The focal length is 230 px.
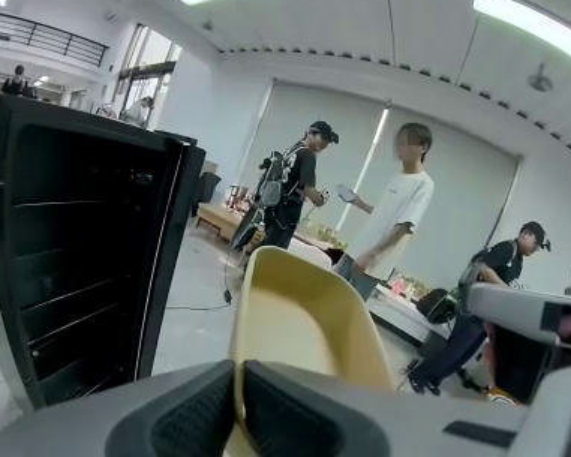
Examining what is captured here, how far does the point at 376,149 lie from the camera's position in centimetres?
287.4

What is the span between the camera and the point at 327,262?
2.631 metres

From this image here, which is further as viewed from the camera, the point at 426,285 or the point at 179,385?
the point at 426,285

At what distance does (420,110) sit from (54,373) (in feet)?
12.561

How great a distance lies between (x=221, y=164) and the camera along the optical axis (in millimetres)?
3435

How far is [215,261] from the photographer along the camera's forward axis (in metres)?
2.360

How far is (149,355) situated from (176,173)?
0.585 meters

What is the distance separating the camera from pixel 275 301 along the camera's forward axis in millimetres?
178

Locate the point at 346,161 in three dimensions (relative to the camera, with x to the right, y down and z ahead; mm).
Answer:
(816, -881, 3000)

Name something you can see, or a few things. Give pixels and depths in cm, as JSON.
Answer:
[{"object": "container", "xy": [306, 318], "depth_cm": 18.5}]

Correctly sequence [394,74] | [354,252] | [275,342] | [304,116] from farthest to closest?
[304,116], [394,74], [354,252], [275,342]

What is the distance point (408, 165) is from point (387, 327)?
2.042 meters

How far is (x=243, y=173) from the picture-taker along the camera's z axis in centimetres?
351.1

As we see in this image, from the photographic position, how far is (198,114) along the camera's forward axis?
3574 mm

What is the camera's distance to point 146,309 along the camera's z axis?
51.2cm

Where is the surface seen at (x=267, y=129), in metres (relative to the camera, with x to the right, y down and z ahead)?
(-0.233, -1.525, 3.391)

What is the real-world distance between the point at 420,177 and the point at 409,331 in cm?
201.6
